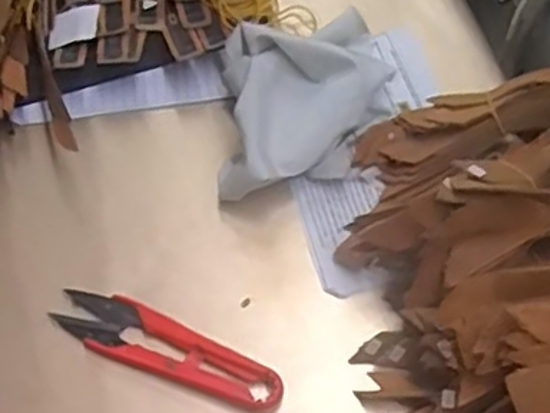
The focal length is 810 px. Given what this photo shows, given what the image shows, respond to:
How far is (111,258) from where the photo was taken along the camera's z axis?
41.5cm

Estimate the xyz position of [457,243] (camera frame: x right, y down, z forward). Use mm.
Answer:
(82, 16, 364)

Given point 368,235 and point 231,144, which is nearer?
point 368,235

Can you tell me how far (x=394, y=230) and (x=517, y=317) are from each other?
0.271 feet

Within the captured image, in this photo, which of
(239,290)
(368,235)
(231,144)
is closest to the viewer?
(368,235)

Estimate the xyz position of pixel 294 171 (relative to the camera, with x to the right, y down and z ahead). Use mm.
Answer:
(10, -18, 422)

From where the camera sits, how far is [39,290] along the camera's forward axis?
1.343ft

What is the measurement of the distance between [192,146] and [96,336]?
11.8 cm

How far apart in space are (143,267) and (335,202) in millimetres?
106

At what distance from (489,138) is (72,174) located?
0.724 ft

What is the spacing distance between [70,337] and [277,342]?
0.101 metres

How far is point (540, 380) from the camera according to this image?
0.288m

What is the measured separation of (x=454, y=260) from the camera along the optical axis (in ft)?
1.202

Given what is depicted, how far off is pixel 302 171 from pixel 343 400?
119 mm

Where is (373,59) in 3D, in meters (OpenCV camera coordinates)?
(0.054, -0.080, 0.443)

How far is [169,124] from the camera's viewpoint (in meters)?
0.462

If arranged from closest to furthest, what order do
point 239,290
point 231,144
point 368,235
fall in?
point 368,235
point 239,290
point 231,144

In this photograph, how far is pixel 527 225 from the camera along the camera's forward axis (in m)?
0.366

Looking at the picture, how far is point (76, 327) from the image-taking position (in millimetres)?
401

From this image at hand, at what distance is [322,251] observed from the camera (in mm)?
422

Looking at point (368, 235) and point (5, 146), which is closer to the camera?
point (368, 235)

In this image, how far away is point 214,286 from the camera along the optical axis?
0.411m
